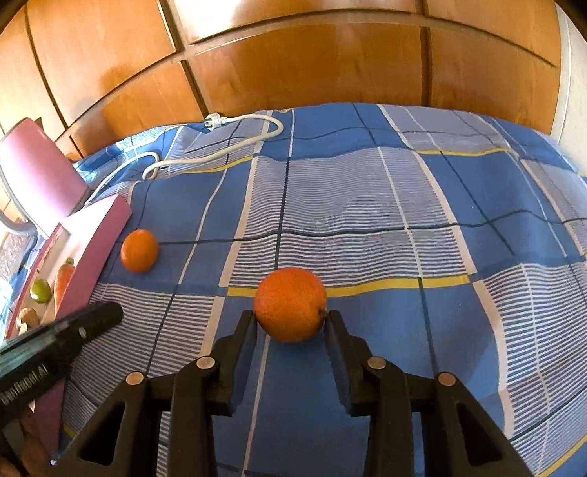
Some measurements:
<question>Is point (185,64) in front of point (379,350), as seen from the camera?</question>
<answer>no</answer>
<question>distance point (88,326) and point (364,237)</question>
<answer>Measured point to point, point (88,326) and point (364,237) are 7.4 inches apart.</answer>
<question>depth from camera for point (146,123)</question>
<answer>The distance between the lens and point (146,123) is 14.8 inches.</answer>
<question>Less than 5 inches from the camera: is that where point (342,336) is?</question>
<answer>yes</answer>
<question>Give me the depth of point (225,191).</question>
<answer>By my estimate, point (225,191) is 9.1 inches from the camera.</answer>
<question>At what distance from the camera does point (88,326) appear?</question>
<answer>Point (88,326) lies at roughly 3.7 inches from the camera.</answer>
